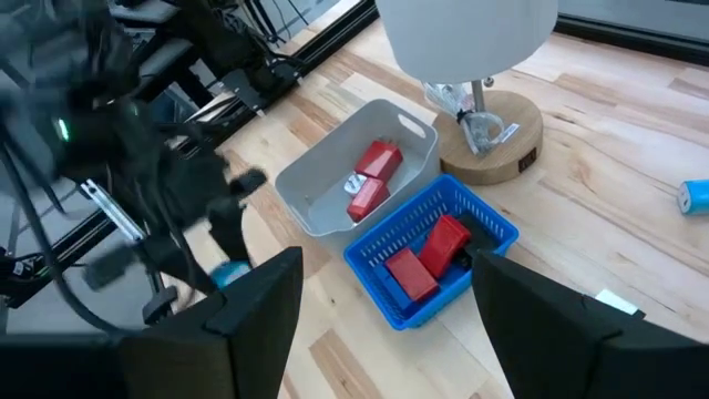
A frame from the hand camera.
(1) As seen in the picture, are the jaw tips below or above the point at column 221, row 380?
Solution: Above
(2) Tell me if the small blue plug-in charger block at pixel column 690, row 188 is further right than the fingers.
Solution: Yes
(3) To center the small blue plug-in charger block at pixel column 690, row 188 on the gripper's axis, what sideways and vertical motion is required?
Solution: Right by 0.308 m, down by 0.052 m
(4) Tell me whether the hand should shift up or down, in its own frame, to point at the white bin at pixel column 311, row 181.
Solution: Down
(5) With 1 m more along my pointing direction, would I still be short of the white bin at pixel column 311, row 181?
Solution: No
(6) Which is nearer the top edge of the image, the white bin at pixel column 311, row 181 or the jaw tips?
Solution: The white bin at pixel column 311, row 181
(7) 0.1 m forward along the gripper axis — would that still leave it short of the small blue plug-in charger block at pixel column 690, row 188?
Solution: Yes
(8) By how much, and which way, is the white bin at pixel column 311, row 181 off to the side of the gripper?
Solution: Left by 0.074 m
